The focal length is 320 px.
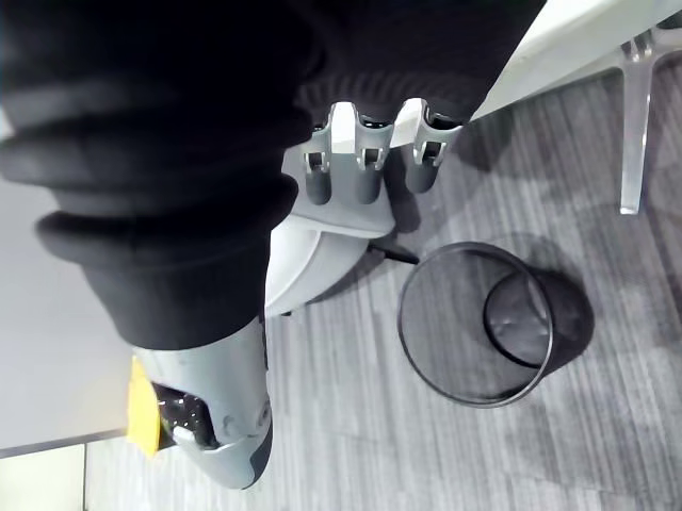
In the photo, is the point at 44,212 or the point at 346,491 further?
the point at 44,212

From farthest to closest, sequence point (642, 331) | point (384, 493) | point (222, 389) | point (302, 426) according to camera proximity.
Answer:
point (302, 426) > point (384, 493) > point (642, 331) > point (222, 389)

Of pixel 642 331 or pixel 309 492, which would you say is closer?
pixel 642 331

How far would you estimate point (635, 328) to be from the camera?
46.7 cm

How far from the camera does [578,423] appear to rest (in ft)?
1.67

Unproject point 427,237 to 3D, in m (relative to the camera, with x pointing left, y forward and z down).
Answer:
(-0.228, 0.761, -0.068)

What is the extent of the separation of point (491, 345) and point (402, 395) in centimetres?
26.8

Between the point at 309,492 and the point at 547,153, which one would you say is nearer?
the point at 547,153

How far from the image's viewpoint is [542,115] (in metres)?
0.59

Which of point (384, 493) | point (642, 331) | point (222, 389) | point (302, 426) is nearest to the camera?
point (222, 389)

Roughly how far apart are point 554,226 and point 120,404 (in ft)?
5.28

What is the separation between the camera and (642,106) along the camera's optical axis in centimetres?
43.5

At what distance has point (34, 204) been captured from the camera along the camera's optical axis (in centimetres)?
133.9

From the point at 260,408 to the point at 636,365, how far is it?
0.61 meters

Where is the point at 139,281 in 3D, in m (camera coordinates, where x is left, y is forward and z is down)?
(0.028, 0.046, 0.002)

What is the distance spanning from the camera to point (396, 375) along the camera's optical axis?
79.5 centimetres

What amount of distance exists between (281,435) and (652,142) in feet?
4.22

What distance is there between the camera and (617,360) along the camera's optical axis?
1.571 feet

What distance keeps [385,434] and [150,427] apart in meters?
0.86

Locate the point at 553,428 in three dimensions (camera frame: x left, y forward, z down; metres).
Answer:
(-0.372, 0.535, 0.272)

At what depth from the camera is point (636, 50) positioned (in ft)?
1.39

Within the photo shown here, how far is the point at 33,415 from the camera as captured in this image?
116.0cm

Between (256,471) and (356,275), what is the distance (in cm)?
87.1
